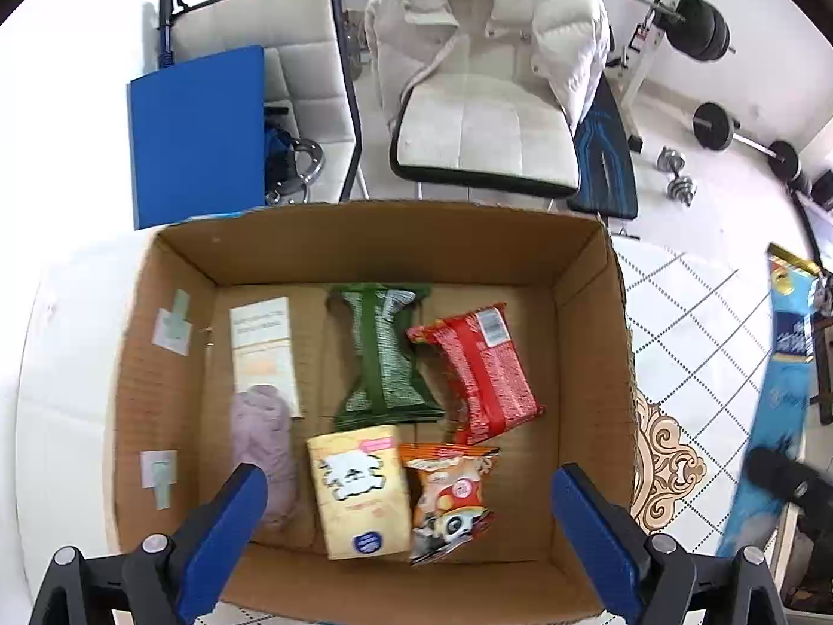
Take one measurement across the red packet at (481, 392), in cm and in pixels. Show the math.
Physical span ≈ 9.8 cm
Edge pixels: (454, 315), (497, 435)
Span in the image = sqrt((497 - 454)^2 + (435 - 315)^2) = 127 px
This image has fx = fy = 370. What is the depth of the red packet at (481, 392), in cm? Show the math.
Distance from the camera = focal length * physical span / span in the image = 370 * 9.8 / 127 = 28.6 cm
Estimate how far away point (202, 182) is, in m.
0.58
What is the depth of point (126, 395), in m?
0.21
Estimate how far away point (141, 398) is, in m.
0.23
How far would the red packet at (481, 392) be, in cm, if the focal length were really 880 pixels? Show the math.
Distance from the camera = focal length * physical span / span in the image = 880 * 9.8 / 127 = 67.9 cm
